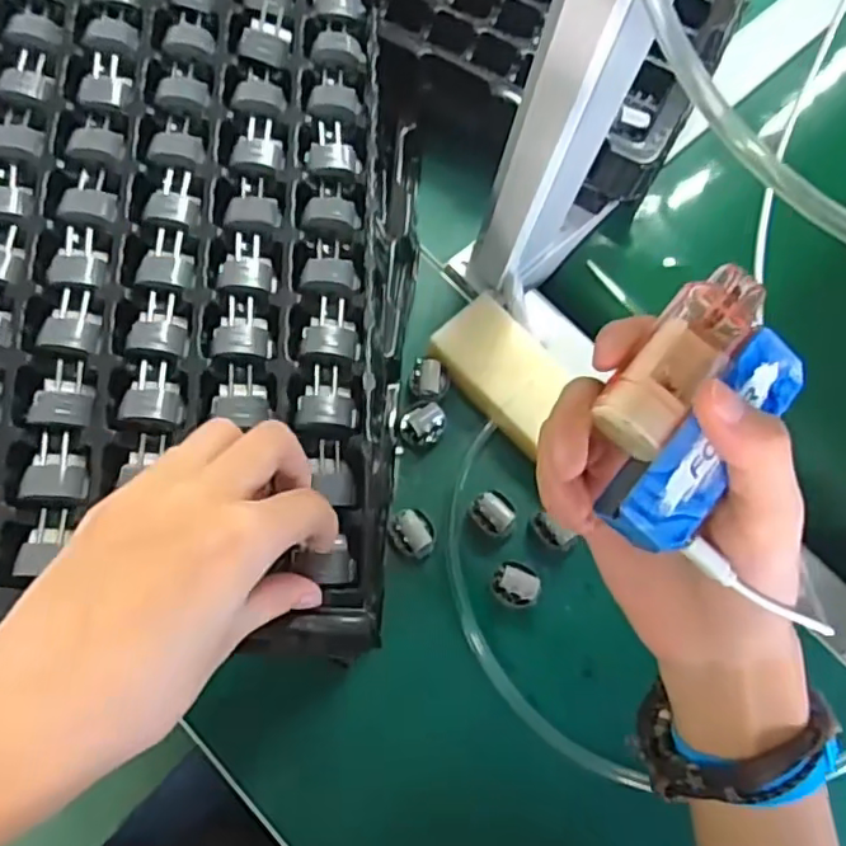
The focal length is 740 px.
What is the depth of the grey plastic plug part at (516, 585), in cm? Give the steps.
Endpoints: (491, 585), (541, 585)
Real size ≈ 2.9 cm
Size in pixels = 541 − 491 = 50 px
Distance = focal length × real size / size in pixels = 740 × 2.9 / 50 = 42.9 cm
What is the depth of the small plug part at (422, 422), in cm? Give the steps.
Endpoints: (398, 425), (445, 425)
Real size ≈ 2.8 cm
Size in pixels = 445 − 398 = 47 px
Distance = focal length × real size / size in pixels = 740 × 2.8 / 47 = 44.1 cm
